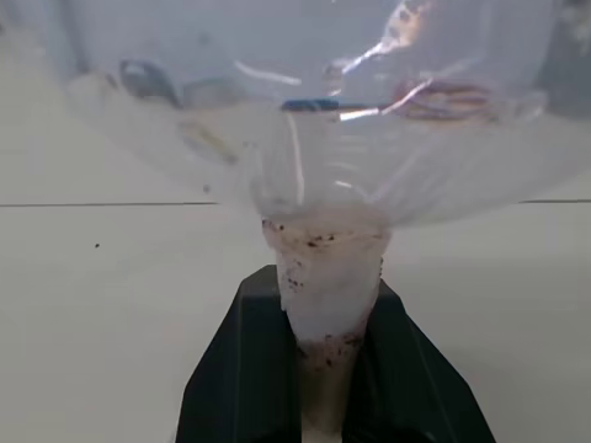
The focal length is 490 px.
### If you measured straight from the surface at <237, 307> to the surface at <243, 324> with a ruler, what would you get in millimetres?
About 5 mm

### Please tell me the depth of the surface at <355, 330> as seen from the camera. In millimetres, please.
About 67 mm

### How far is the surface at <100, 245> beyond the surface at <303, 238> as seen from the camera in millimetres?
About 142 mm

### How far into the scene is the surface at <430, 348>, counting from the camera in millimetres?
About 69 mm

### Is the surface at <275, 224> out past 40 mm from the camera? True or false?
True

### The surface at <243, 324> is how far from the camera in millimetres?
About 68 mm

